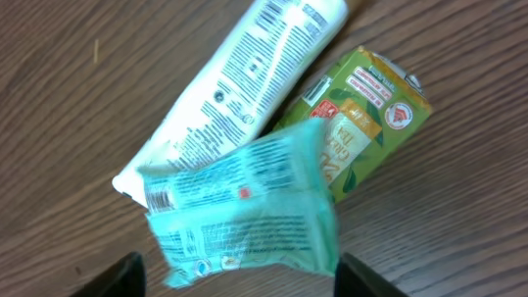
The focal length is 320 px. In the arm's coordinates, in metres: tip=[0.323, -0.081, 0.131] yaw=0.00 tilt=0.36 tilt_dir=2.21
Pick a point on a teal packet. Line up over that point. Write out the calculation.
Teal packet: at (242, 213)
Where the gripper would land: (271, 198)
Offset right in the picture: about -0.016 m
Offset up in the picture: about -0.010 m
Picture right, in the arm's axes = (cos(yaw), sin(yaw)) = (cos(0.00), sin(0.00)) = (1.000, 0.000)
Picture up, in the arm's axes = (-sin(yaw), cos(yaw)) = (0.000, 1.000)
Move = offset right * picture right + offset up * picture up = -0.016 * (1.000, 0.000) + (-0.010) * (0.000, 1.000) = (-0.016, -0.010) m
Target = tip + move = (0.323, -0.081) + (-0.016, -0.010) = (0.307, -0.091) m
Length of the move = sqrt((-0.016)^2 + (-0.010)^2) = 0.019 m
Lined up already (within 0.02 m)? 0.019 < 0.02, so yes
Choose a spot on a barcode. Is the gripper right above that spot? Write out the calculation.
Barcode: at (317, 89)
Where the gripper would land: (271, 198)
Offset right in the picture: about 0.023 m
Offset up in the picture: about 0.060 m
Picture right, in the arm's axes = (cos(yaw), sin(yaw)) = (cos(0.00), sin(0.00)) = (1.000, 0.000)
Picture up, in the arm's axes = (-sin(yaw), cos(yaw)) = (0.000, 1.000)
Move = offset right * picture right + offset up * picture up = 0.023 * (1.000, 0.000) + 0.060 * (0.000, 1.000) = (0.023, 0.060) m
Target = tip + move = (0.323, -0.081) + (0.023, 0.060) = (0.346, -0.021) m
Length of the move = sqrt(0.023^2 + 0.060^2) = 0.064 m
Lined up (within 0.02 m)? 0.064 >= 0.02, so no
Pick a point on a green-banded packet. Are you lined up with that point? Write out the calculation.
Green-banded packet: at (365, 95)
Where the gripper would land: (271, 198)
Offset right in the picture: about 0.048 m
Offset up in the picture: about 0.056 m
Picture right, in the arm's axes = (cos(yaw), sin(yaw)) = (cos(0.00), sin(0.00)) = (1.000, 0.000)
Picture up, in the arm's axes = (-sin(yaw), cos(yaw)) = (0.000, 1.000)
Move = offset right * picture right + offset up * picture up = 0.048 * (1.000, 0.000) + 0.056 * (0.000, 1.000) = (0.048, 0.056) m
Target = tip + move = (0.323, -0.081) + (0.048, 0.056) = (0.371, -0.025) m
Length of the move = sqrt(0.048^2 + 0.056^2) = 0.074 m
Lined up (within 0.02 m)? 0.074 >= 0.02, so no
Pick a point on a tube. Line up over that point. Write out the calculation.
Tube: at (292, 22)
Where the gripper would land: (271, 198)
Offset right in the picture: about 0.008 m
Offset up in the picture: about 0.096 m
Picture right, in the arm's axes = (cos(yaw), sin(yaw)) = (cos(0.00), sin(0.00)) = (1.000, 0.000)
Picture up, in the arm's axes = (-sin(yaw), cos(yaw)) = (0.000, 1.000)
Move = offset right * picture right + offset up * picture up = 0.008 * (1.000, 0.000) + 0.096 * (0.000, 1.000) = (0.008, 0.096) m
Target = tip + move = (0.323, -0.081) + (0.008, 0.096) = (0.331, 0.015) m
Length of the move = sqrt(0.008^2 + 0.096^2) = 0.096 m
Lined up already (within 0.02 m)? 0.096 >= 0.02, so no
